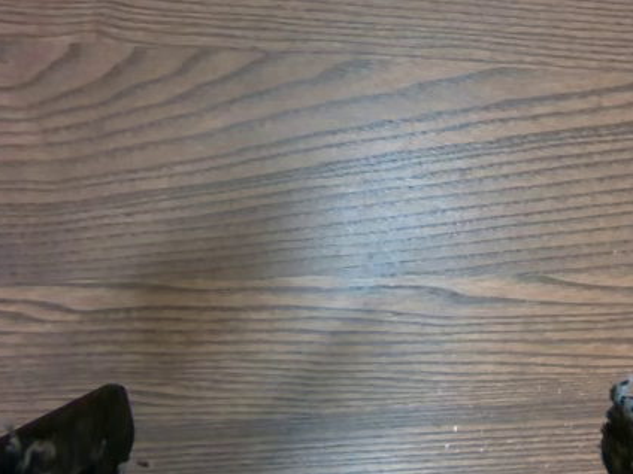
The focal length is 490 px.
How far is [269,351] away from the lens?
0.257 meters

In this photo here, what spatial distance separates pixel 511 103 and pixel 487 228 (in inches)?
2.92

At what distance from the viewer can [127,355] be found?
10.02 inches

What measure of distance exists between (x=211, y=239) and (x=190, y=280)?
0.024 metres

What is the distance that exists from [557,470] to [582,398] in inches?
1.72

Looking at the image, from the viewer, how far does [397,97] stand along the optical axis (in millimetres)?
266

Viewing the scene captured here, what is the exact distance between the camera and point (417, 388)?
0.259 metres

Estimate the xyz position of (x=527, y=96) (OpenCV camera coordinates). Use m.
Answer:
(0.122, -0.082, 0.269)

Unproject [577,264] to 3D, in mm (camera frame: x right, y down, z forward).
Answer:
(152, 16, 266)

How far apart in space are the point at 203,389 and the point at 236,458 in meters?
0.040

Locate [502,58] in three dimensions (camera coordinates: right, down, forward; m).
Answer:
(0.107, -0.103, 0.270)

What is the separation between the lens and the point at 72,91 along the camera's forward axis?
0.853 ft

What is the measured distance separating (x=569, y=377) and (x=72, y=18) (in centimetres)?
33.0

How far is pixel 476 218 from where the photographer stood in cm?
26.5

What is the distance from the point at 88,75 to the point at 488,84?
0.213 m

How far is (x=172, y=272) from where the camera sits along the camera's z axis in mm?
257

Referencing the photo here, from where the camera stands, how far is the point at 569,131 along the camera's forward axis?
0.883 feet

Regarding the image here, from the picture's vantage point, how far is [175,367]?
255 millimetres
